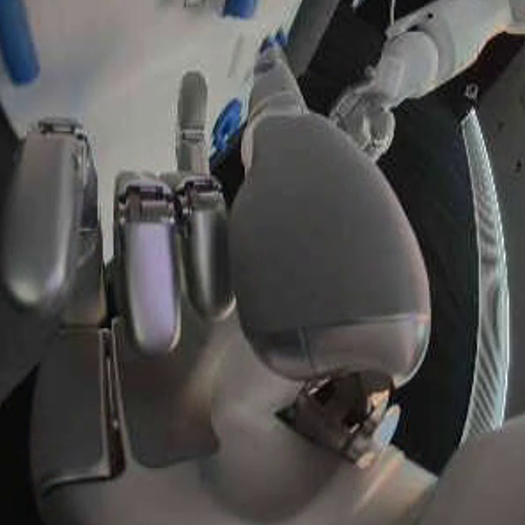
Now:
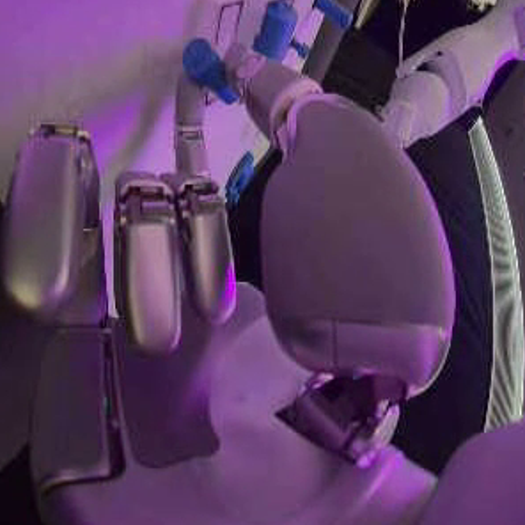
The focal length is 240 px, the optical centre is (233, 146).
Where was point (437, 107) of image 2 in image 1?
[426, 68]
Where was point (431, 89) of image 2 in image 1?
[421, 50]
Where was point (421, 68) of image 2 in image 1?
[411, 29]
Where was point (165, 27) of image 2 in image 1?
out of view
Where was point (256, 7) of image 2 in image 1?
out of view
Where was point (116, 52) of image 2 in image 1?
out of view
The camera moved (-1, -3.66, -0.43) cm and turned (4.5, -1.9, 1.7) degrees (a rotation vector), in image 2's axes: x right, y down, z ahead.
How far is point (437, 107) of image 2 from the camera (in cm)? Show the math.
Match in image 1: (426, 68)
Lens distortion: too large to triangulate
Depth by eye ≈ 29.4 cm
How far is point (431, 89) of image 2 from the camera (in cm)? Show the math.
Match in image 1: (421, 50)
Lens distortion: too large to triangulate
Depth by eye ≈ 29.5 cm
